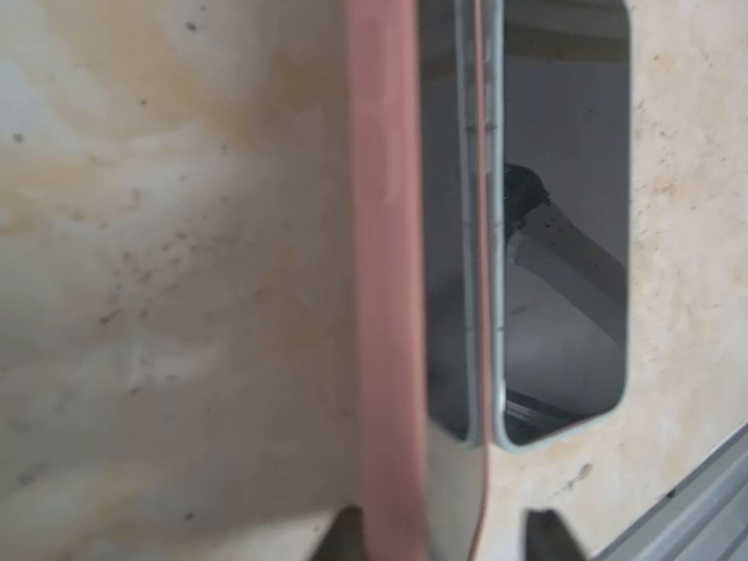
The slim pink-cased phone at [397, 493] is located 2.7 cm from the end effector's fingertips.
